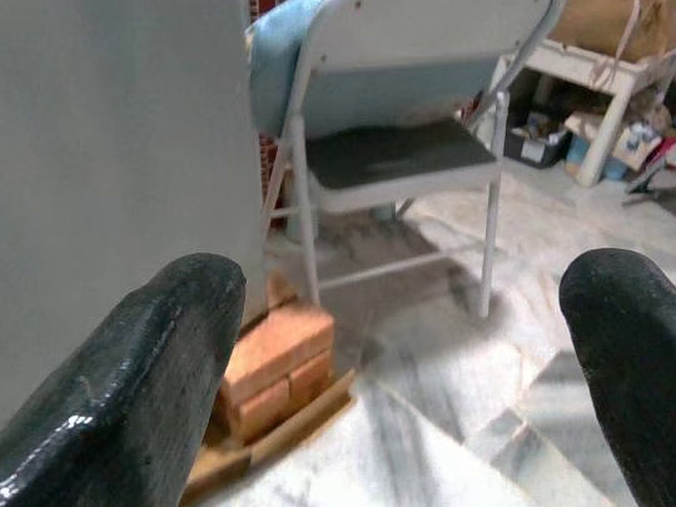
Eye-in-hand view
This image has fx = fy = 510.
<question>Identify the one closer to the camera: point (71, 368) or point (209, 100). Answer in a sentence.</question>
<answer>Point (71, 368) is closer.</answer>
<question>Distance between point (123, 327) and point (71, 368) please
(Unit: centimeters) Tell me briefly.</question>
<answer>Estimated: 0.8 centimeters.</answer>
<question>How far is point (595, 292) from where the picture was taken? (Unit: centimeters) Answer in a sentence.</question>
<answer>The depth is 8.7 centimeters.</answer>
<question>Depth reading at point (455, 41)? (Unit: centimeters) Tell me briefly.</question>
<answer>Roughly 76.4 centimeters from the viewpoint.</answer>
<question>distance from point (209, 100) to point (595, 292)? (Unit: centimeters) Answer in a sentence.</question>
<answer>My estimate is 56.2 centimeters.</answer>
